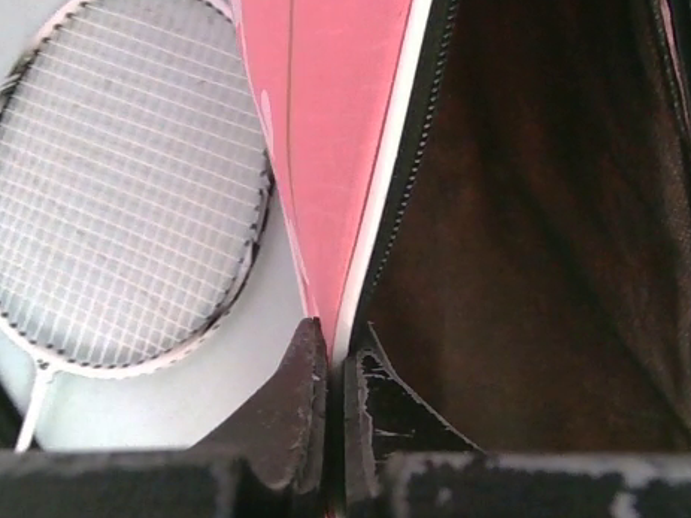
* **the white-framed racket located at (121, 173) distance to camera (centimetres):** 39
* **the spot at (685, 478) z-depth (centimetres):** 3
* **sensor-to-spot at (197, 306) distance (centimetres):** 37
